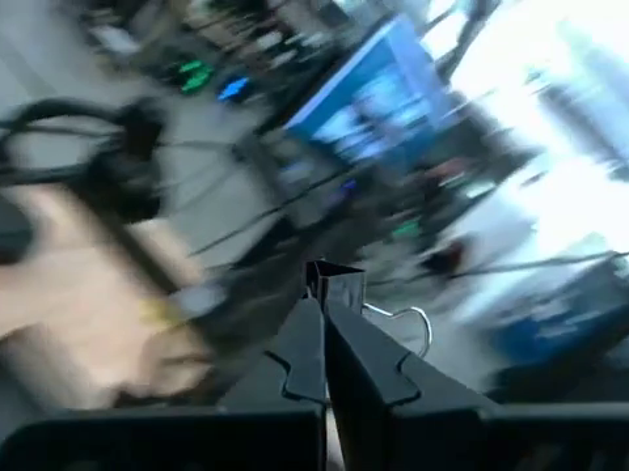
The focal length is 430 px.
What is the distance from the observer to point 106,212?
538 millimetres

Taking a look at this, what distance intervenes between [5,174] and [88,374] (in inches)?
13.15

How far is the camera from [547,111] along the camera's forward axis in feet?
13.078

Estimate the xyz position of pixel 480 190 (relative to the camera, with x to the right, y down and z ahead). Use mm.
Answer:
(1509, -414, 4021)

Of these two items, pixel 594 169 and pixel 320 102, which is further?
pixel 594 169

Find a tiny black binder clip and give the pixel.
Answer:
(333, 283)

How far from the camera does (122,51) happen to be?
3957mm

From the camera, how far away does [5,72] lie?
2574mm

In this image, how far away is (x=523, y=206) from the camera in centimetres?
405.4

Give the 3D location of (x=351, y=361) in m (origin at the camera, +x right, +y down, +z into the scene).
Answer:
(0.007, 0.023, 0.077)

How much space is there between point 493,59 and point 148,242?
157.94 inches

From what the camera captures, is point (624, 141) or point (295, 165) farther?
point (624, 141)

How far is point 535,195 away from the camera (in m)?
4.060

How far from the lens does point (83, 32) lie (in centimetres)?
393.0

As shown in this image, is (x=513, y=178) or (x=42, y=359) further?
(x=513, y=178)

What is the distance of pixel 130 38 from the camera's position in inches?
155.09

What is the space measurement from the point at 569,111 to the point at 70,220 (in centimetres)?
438.1

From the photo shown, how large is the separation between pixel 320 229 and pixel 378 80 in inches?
33.69
